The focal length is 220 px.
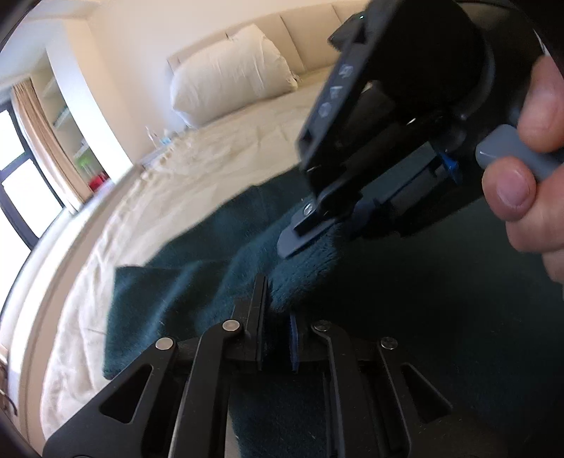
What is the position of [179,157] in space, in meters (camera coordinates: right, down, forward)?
(-0.319, -0.236, 0.648)

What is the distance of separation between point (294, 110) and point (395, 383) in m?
0.682

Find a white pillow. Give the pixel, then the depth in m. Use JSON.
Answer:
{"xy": [229, 74], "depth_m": 0.822}

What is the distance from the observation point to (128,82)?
1286mm

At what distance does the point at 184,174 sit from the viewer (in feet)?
1.588

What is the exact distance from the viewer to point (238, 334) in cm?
7.4

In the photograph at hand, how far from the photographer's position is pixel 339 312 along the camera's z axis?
0.145 metres

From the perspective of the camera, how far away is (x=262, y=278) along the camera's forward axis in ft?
0.368

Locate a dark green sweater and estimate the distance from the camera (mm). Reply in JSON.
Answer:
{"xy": [441, 335], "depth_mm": 101}

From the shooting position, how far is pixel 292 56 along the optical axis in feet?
4.204

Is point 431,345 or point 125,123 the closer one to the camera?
point 431,345

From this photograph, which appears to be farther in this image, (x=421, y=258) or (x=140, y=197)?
(x=140, y=197)

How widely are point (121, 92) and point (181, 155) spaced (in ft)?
5.353

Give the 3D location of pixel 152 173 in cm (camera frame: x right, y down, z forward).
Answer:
(-42.6, -19.2, 65.0)

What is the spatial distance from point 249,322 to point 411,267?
0.133 meters

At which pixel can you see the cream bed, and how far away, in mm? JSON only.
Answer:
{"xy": [169, 197], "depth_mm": 412}

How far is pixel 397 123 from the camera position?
0.211 feet

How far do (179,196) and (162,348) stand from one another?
382mm

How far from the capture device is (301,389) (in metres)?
0.112

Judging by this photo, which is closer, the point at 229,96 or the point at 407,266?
the point at 407,266
